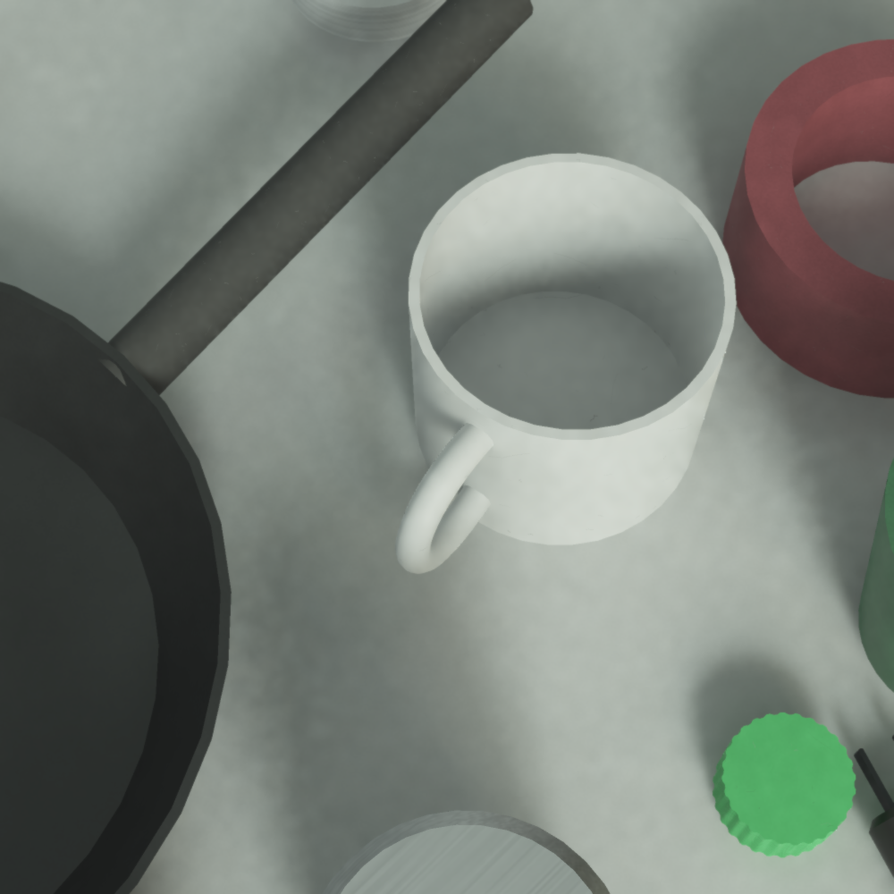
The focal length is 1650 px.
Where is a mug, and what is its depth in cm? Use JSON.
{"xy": [560, 346], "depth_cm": 53.6}
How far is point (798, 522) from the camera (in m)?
0.515
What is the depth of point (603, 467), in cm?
45.8
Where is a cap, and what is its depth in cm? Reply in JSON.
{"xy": [783, 785], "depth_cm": 46.2}
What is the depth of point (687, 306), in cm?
50.3
